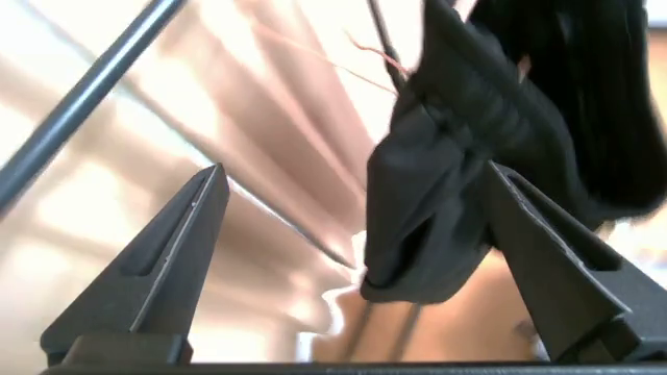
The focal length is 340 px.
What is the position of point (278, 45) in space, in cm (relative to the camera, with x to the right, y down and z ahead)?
(-11.5, -32.0, 75.8)

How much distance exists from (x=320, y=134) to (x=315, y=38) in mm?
257

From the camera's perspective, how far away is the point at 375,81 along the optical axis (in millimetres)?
1063

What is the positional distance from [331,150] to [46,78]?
705 mm

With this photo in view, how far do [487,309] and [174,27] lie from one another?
1.16 m

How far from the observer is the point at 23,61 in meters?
0.40

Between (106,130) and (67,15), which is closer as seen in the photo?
(67,15)

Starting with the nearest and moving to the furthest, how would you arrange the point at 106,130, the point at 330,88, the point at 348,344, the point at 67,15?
the point at 67,15 < the point at 106,130 < the point at 330,88 < the point at 348,344

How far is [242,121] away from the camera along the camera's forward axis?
73.9cm

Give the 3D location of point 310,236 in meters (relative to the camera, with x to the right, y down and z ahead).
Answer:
(-0.061, 0.152, 1.047)

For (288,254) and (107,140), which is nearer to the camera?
(107,140)

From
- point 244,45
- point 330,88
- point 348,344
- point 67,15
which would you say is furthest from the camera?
point 348,344

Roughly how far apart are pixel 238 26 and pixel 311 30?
211mm

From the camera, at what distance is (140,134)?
55.3 cm

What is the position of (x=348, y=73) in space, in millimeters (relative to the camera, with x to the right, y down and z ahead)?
(53, -325, 962)

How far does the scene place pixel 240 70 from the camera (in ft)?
2.29

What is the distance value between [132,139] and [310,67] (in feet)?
1.52

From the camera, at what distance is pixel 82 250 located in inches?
20.45

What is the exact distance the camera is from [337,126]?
100.6 cm

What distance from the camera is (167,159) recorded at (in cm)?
60.6

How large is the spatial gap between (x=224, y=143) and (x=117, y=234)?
0.870ft

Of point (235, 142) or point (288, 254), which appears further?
point (288, 254)

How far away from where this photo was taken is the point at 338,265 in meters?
1.24
